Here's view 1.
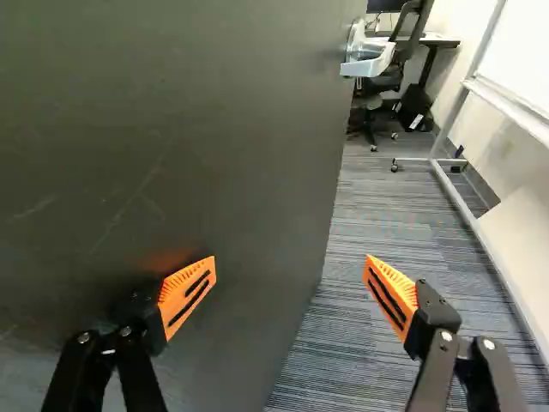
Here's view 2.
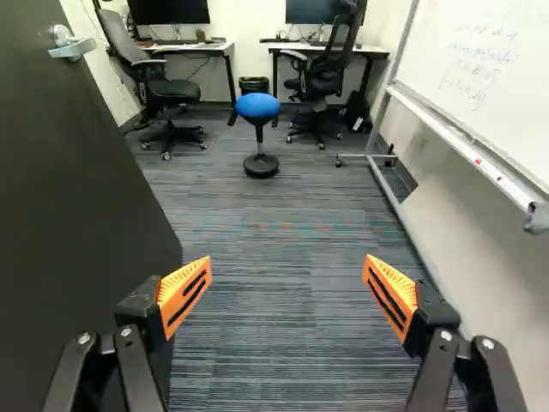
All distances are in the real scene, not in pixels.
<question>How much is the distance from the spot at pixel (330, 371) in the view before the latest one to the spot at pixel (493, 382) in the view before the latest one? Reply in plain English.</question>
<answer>Roughly 3.2 feet.</answer>
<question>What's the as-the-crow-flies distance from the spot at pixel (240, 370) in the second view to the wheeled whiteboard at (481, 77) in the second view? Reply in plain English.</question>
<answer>Best guess: 5.1 feet.</answer>
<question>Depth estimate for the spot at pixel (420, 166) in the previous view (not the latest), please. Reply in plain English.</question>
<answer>Close to 5.8 feet.</answer>
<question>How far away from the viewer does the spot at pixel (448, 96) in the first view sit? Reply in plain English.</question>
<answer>The depth is 6.2 feet.</answer>
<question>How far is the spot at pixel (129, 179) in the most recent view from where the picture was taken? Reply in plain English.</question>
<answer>Approximately 2.5 feet.</answer>
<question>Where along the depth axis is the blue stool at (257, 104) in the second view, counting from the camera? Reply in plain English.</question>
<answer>I'd estimate 4.6 feet.</answer>
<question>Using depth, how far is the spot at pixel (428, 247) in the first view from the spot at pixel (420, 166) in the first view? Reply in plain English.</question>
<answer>Best guess: 2.9 feet.</answer>
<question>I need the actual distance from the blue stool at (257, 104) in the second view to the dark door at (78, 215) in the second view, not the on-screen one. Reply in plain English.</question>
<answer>It comes to 4.0 feet.</answer>
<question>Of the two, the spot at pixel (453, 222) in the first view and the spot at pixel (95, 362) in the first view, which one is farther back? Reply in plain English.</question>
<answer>That's the spot at pixel (453, 222) in the first view.</answer>
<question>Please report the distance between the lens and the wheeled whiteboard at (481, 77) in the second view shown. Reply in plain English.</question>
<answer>Its depth is about 2.5 feet.</answer>
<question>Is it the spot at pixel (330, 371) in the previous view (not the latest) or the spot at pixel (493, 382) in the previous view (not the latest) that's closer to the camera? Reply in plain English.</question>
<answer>That's the spot at pixel (493, 382) in the previous view (not the latest).</answer>
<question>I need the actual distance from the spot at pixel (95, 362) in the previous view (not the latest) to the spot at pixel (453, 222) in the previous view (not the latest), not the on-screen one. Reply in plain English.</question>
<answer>~5.7 feet</answer>
